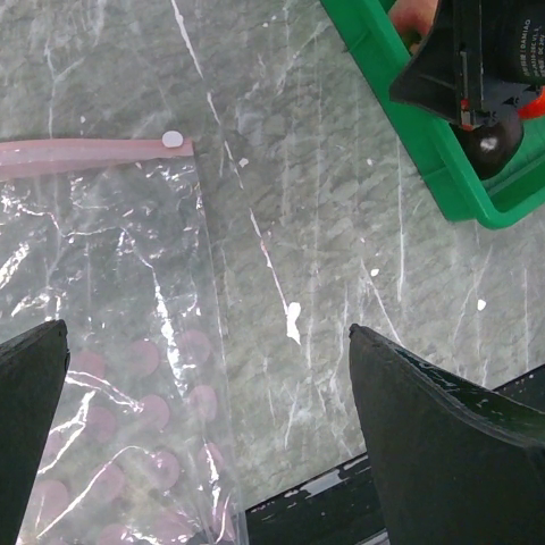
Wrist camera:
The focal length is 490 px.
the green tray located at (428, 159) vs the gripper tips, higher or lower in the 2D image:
Higher.
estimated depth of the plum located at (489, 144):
15.2in.
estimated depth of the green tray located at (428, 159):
16.1in.
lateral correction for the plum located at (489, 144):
Right.
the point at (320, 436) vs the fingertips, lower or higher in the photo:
Lower.
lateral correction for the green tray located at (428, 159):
Right by 6.8in.
